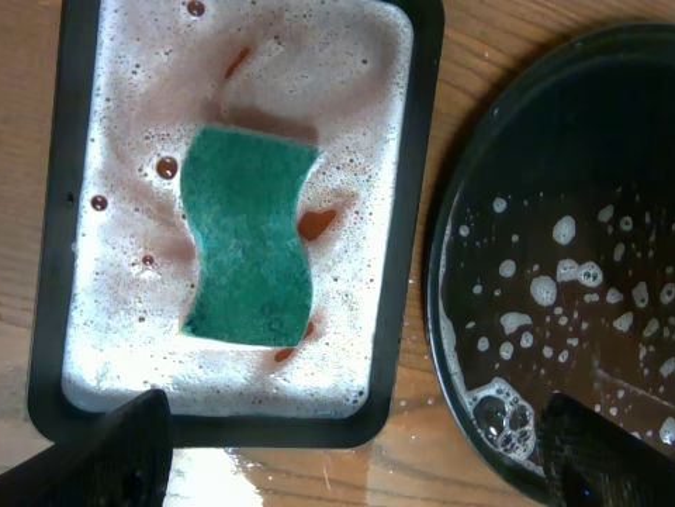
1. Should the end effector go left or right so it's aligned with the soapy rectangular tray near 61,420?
left
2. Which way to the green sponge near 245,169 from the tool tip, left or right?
left
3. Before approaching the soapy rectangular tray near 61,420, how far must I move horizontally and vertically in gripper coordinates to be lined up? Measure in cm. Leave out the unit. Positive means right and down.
-15.8, 11.5
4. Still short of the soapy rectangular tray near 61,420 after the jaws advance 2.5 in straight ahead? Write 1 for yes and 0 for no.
1
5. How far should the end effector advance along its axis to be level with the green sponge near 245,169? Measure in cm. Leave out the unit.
16.8
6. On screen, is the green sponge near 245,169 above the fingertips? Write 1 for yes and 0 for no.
1
